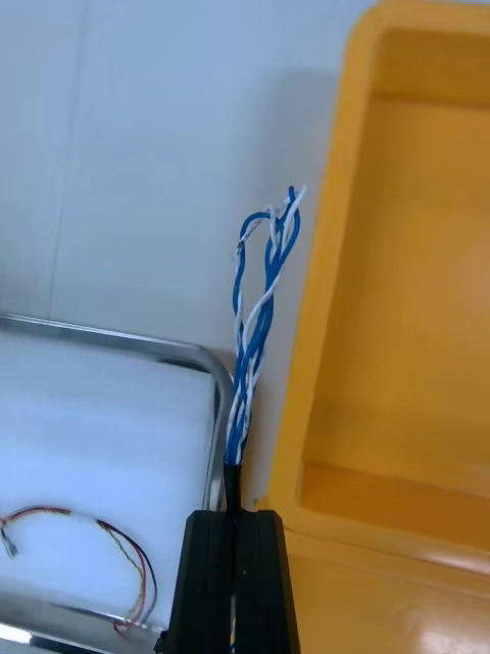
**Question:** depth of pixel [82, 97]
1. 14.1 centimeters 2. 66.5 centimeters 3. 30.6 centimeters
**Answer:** 3

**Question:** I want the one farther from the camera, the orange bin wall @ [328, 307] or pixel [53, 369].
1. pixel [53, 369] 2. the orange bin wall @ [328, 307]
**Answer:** 1

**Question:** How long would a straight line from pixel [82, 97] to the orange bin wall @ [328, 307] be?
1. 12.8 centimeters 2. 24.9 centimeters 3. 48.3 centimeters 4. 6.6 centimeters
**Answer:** 2

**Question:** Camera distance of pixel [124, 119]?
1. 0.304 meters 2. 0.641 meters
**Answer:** 1

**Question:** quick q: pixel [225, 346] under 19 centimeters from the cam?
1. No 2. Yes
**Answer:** 1

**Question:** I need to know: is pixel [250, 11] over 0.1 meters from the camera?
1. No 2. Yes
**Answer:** 2

